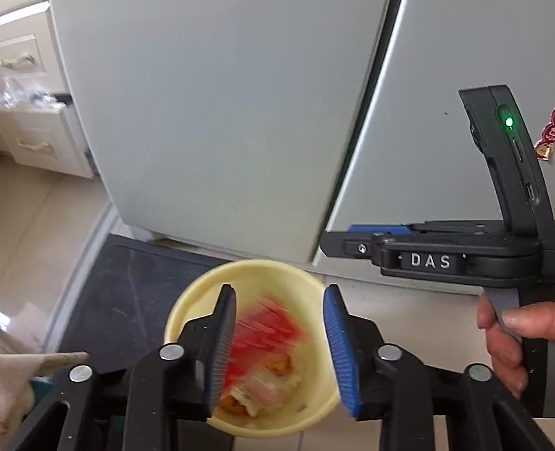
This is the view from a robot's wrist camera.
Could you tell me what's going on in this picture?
A black hand-held gripper is held over a yellow basin with something red and some pale scraps inside, in front of large light-grey panels.
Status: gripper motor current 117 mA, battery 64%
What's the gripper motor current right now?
117 mA
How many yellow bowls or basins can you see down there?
There is one yellow basin.
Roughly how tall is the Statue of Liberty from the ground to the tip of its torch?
It is about 93 metres tall, including its pedestal.
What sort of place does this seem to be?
It looks like an indoor room with a pale floor, a dark mat and large light-grey panels like cabinet or appliance doors.
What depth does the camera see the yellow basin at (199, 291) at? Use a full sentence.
From the lens, the yellow basin at (199, 291) is about 37.0 cm away.
